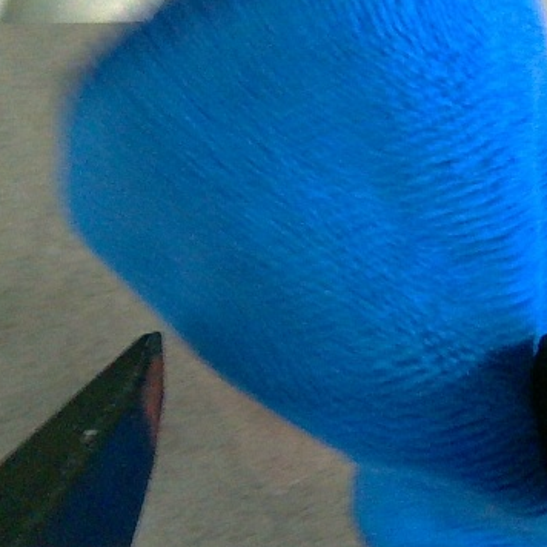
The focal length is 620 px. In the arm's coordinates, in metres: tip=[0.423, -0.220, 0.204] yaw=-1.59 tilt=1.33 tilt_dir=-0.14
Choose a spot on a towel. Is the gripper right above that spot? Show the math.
Towel: pixel (380, 206)
Going straight down, the gripper lands at: (340, 359)
Gap right in the picture: about -0.007 m, ignoring height (the point only appears right of the landing spot because of the viewpoint)
Gap up in the picture: about 0.012 m
Picture right, in the arm's axes = (cos(yaw), sin(yaw)) = (cos(-1.59), sin(-1.59)) = (-0.019, -1.000)
Picture up, in the arm's axes = (-sin(yaw), cos(yaw)) = (1.000, -0.019)
Move = gap right * picture right + gap up * picture up = -0.007 * (-0.019, -1.000) + 0.012 * (1.000, -0.019) = (0.012, 0.007) m
New position = tip + move = (0.423, -0.220) + (0.012, 0.007) = (0.435, -0.213) m
Length of the move = sqrt(0.012^2 + 0.007^2) = 0.014 m
Lined up (within 0.02 m)? 0.014 < 0.02, so yes
